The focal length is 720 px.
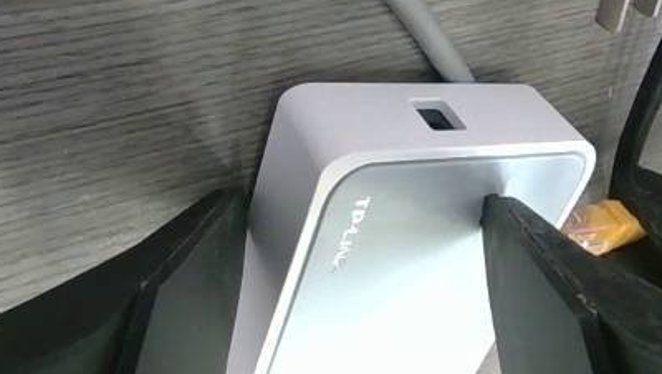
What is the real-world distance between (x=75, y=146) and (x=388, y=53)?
63 millimetres

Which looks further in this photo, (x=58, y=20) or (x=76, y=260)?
(x=76, y=260)

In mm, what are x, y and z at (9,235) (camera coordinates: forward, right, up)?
(134, -58, -9)

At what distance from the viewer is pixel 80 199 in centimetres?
13.6

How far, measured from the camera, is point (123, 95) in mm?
125

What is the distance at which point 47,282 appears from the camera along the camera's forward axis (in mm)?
146

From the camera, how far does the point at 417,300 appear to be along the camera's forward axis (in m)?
0.159

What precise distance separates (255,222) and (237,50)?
0.037 m

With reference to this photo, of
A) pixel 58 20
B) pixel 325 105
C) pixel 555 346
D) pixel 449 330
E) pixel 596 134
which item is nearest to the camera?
pixel 555 346

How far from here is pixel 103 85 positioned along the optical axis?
0.401 feet

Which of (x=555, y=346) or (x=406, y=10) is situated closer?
(x=555, y=346)

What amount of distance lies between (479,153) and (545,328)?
0.154ft

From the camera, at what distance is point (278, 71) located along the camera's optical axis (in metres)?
0.137

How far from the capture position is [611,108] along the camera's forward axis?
19.6cm

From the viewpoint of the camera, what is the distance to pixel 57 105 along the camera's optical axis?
12.1cm

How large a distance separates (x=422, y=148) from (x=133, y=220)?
0.060m

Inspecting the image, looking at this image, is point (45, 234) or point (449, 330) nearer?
point (45, 234)

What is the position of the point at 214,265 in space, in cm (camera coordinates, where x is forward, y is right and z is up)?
(12.1, -1.9, -1.3)

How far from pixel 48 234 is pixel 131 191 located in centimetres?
1.7

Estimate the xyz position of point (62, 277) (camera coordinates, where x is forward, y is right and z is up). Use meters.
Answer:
(0.147, -0.053, -0.017)

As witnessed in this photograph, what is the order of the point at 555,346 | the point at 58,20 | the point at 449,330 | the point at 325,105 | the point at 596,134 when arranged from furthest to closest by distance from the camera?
the point at 596,134
the point at 449,330
the point at 325,105
the point at 58,20
the point at 555,346

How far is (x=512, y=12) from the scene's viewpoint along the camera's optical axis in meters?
0.154

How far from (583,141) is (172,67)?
0.275ft
